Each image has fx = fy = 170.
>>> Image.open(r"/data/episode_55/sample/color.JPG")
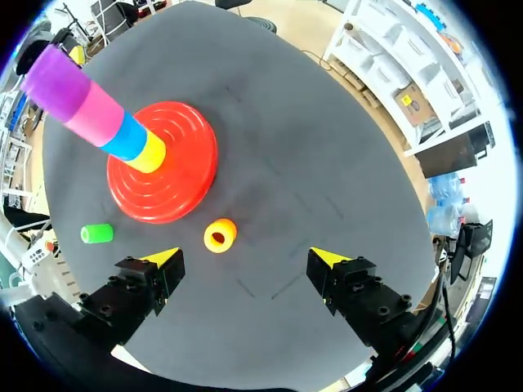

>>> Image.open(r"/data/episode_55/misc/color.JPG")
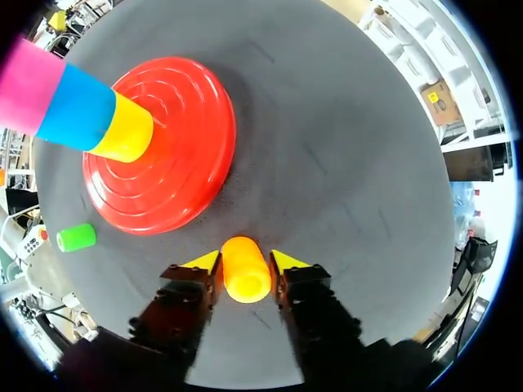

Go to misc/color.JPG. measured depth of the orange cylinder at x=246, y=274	8.7 centimeters.
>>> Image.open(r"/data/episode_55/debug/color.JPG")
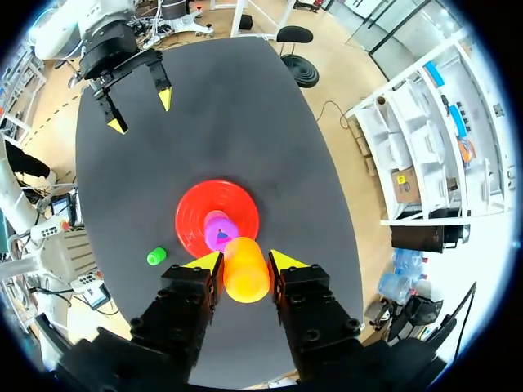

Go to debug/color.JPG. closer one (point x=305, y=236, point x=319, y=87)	Point x=305, y=236.
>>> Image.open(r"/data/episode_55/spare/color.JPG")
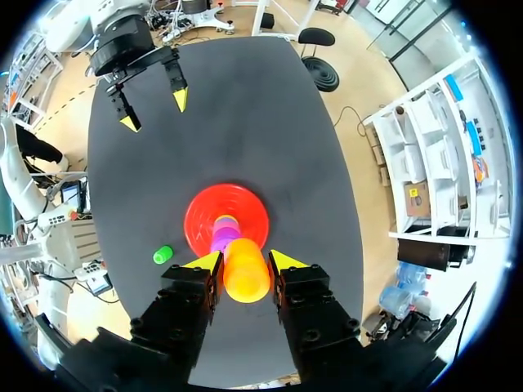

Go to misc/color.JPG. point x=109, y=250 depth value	14.0 centimeters.
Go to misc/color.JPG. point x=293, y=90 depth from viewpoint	13.0 centimeters.
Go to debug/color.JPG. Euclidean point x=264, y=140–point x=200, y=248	26.8 centimeters.
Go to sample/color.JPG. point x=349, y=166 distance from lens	21.7 centimeters.
